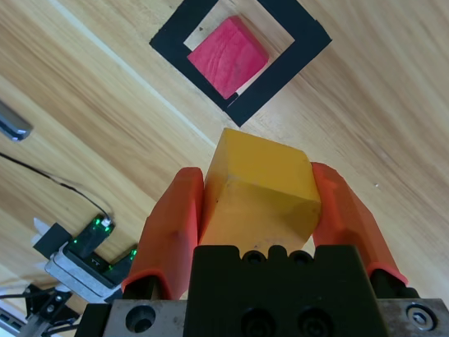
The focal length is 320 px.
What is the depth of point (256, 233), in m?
0.13
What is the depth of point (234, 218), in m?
0.12
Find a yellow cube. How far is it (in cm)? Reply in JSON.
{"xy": [261, 197], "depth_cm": 11.8}
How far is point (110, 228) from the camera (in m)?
0.34
